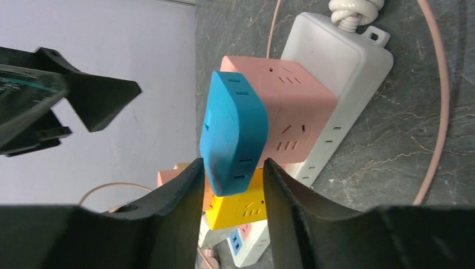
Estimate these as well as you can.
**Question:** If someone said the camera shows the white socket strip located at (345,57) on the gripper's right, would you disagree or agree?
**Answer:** Agree

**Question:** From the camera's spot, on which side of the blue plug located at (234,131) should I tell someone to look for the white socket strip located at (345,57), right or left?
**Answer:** Right

